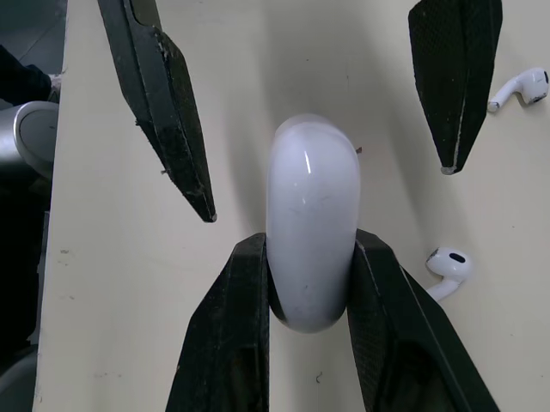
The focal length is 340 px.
Depth reading at point (424,57)? A rough figure will do. Write numbers in words. -> Ten centimetres
Depth reading at point (349,74)? A rough figure will do. Write numbers in words. -> Twenty centimetres
Depth reading at point (459,168)? A rough figure will do. Write numbers in words. -> Ten centimetres
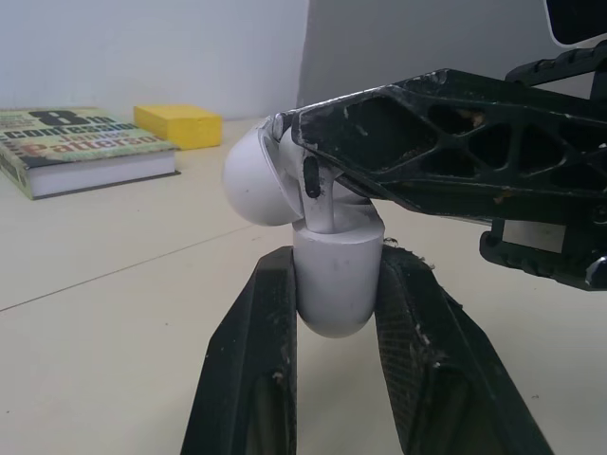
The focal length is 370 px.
Depth reading at point (321,273)? A rough figure will do. Write numbers in words. -> Eight centimetres
Depth reading at point (373,246)? A rough figure will do. Write numbers in words. -> Eight centimetres
Depth reading at point (367,171)? A rough figure will do. Write numbers in words. -> Seven centimetres
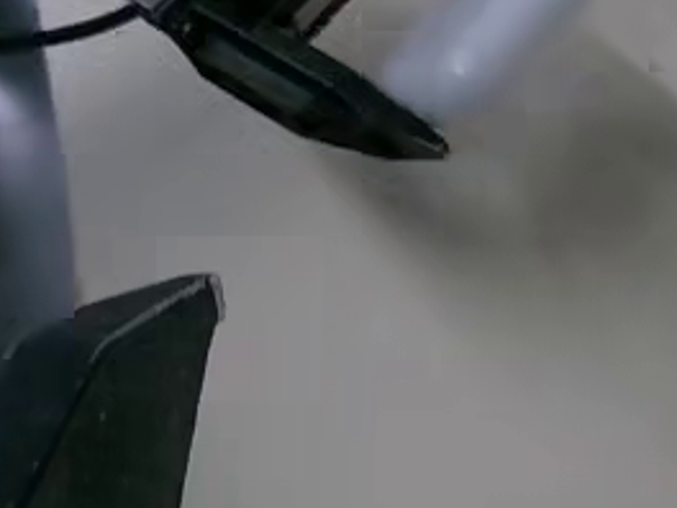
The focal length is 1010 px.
Depth reading at point (3,442)? A rough figure will do. Write numbers in words. -> Seven centimetres
Depth reading at point (632,337)? A rough figure will do. Write numbers in words. -> Twenty-five centimetres
Depth reading at point (519,1)? A rough figure will do. Write numbers in words. -> Twenty-four centimetres
